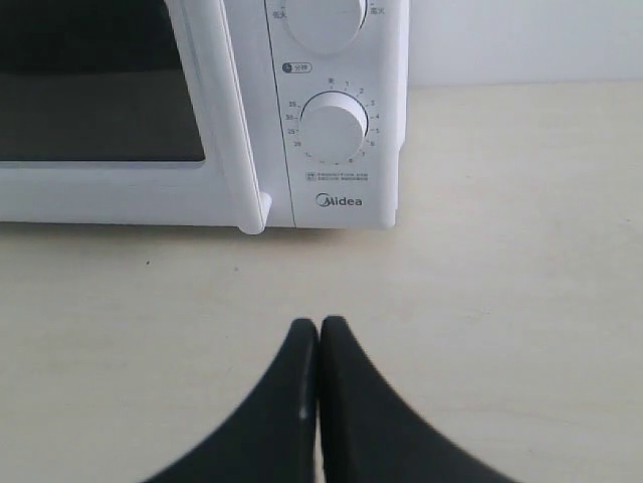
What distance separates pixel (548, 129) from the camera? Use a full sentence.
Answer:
The picture puts pixel (548, 129) at a depth of 0.525 m.
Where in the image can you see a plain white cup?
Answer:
I'd need a view that shows the plain white cup, and this one doesn't.
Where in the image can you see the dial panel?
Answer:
(338, 125)
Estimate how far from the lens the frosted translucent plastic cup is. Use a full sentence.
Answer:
The camera can't see the frosted translucent plastic cup from here.
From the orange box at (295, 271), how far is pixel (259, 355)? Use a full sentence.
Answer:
I can't spot any orange box.
